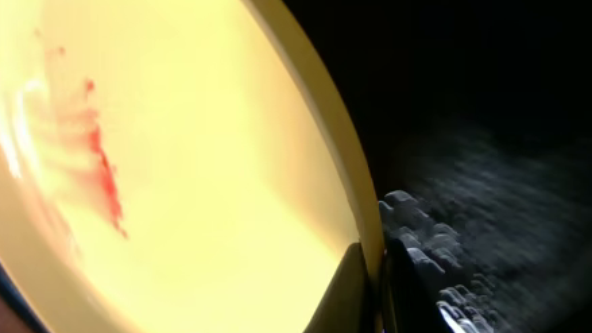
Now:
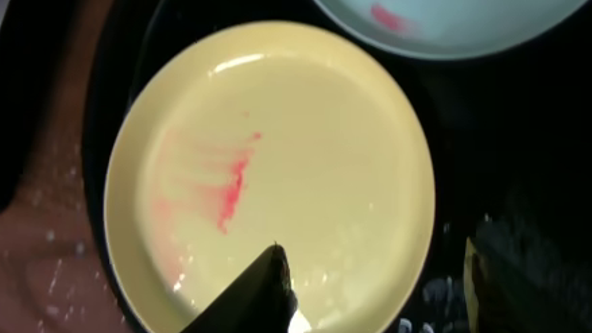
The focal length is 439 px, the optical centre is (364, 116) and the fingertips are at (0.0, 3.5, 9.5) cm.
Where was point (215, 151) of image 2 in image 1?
[62, 119]
